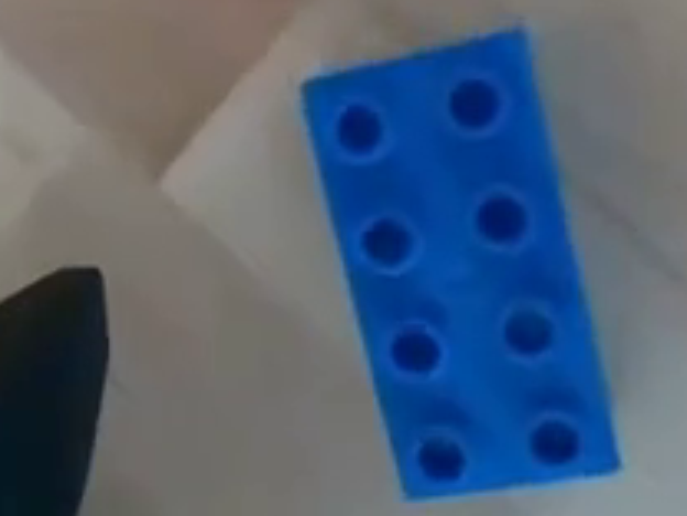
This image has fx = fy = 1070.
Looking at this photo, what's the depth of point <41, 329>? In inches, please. 3.5 inches.
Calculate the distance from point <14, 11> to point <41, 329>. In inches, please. 4.0 inches.
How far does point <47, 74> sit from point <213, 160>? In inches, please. 1.3 inches.
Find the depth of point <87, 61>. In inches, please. 6.8 inches.
